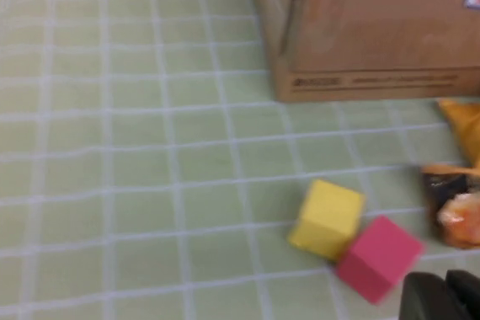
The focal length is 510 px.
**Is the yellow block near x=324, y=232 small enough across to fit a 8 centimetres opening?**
Yes

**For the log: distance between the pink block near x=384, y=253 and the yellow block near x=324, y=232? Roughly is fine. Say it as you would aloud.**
Four centimetres

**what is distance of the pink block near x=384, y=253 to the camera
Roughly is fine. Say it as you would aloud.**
Thirty-three centimetres

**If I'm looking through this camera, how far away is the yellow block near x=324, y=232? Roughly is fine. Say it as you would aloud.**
Thirty-five centimetres

